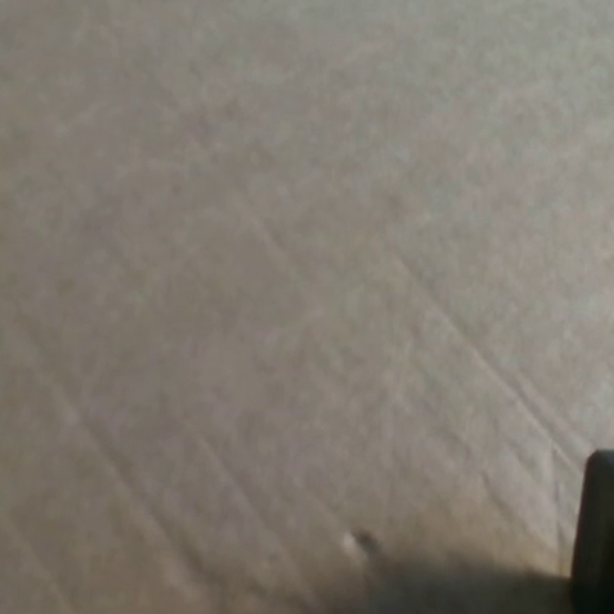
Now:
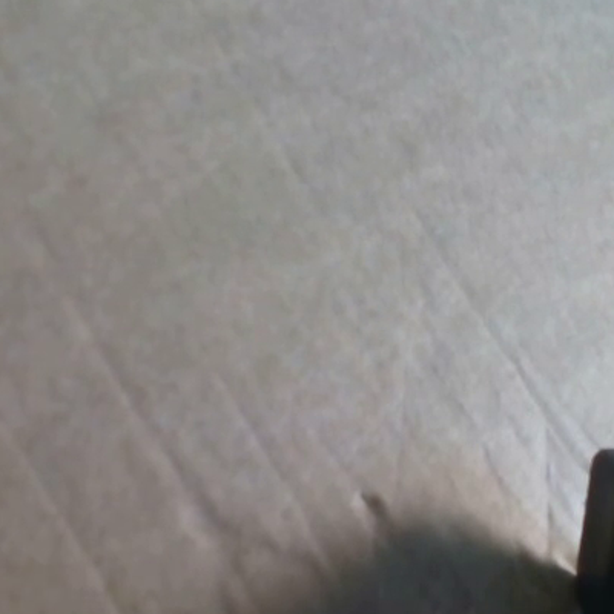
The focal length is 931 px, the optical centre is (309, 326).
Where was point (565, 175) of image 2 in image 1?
[564, 199]
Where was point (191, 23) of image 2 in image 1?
[170, 127]
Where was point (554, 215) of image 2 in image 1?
[554, 240]
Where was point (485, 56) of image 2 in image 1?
[471, 100]
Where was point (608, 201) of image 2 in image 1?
[613, 217]
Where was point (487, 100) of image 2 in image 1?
[475, 141]
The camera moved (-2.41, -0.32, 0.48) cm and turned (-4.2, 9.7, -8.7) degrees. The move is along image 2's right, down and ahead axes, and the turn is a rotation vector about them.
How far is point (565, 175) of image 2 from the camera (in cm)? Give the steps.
Match in image 1: (564, 199)
Lens distortion: small
Without the rotation = (564, 199) rotated by (4.2, -9.7, 8.7) degrees = (424, 162)
Parallax in x = 424 - 565 = -141 px
Pixels from centre = 424 - 309 = 115 px
Depth = (focal length * move right - pixels from centre * move ahead) / parallax = (931 * (-2.41) - 115 * 0.48) / (-141) = (-2243.71 - 55.2) / (-141) = -2298.91 / (-141) = 16.3 cm
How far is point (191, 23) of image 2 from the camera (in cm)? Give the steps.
Match in image 1: (170, 127)
Lens distortion: small
Without the rotation = (170, 127) rotated by (4.2, -9.7, 8.7) degrees = (39, 13)
Parallax in x = 39 - 191 = -152 px
Pixels from centre = 39 - 309 = -270 px
Depth = (focal length * move right - pixels from centre * move ahead) / parallax = (931 * (-2.41) - (-270) * 0.48) / (-152) = (-2243.71 - (-129.6)) / (-152) = -2114.11 / (-152) = 13.9 cm
